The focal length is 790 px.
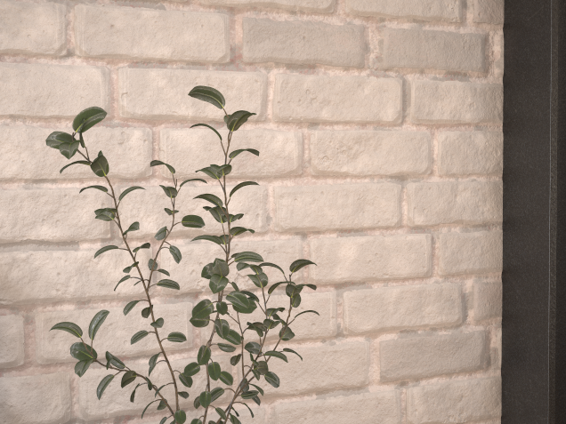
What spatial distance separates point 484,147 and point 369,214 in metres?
0.21

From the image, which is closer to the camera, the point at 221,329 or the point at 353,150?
the point at 221,329

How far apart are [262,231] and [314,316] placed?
0.14m

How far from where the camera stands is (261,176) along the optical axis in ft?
3.30

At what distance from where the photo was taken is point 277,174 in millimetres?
1014

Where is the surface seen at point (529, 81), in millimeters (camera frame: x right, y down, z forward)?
(340, -181, 1099)

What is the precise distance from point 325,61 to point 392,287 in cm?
32

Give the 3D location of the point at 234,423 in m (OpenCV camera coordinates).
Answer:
(-0.05, 0.22, 0.82)

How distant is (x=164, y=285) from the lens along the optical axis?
796 millimetres

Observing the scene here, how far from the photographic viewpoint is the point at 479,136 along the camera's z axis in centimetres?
114

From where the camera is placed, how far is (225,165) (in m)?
0.70

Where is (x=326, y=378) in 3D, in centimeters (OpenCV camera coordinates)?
(6, 22, 106)

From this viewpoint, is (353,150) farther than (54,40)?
Yes

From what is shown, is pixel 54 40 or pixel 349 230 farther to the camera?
pixel 349 230

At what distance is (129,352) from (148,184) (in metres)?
0.20

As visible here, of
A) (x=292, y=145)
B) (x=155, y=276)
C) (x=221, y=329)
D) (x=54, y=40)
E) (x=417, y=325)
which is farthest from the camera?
(x=417, y=325)

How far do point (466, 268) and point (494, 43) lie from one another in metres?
0.33

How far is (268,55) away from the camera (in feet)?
3.27

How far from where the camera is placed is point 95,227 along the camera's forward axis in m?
0.92

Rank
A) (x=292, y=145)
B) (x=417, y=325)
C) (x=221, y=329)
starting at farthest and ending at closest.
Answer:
(x=417, y=325)
(x=292, y=145)
(x=221, y=329)

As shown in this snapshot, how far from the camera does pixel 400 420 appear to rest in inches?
43.7

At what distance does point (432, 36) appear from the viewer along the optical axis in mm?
1095

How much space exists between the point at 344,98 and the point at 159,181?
27cm
